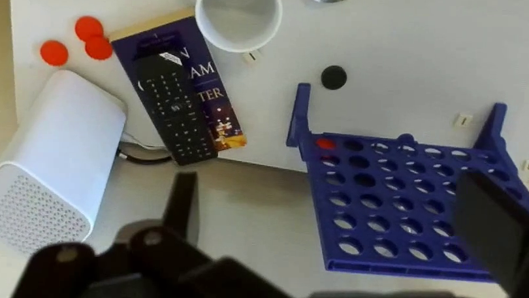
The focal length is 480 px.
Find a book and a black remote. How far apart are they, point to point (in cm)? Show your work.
Book: pixel (168, 33), depth ≈ 54.0 cm
Black remote: pixel (171, 99), depth ≈ 56.1 cm
Difference in the image plane ≈ 7.2 cm
Depth difference = 56.1 - 54.0 = 2.1 cm
Straight-line distance = sqrt(difference in the image plane^2 + depth difference^2) = sqrt(7.2^2 + 2.1^2) = 7.5 cm
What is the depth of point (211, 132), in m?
0.62
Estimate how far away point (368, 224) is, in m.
0.48
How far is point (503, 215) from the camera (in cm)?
13.1
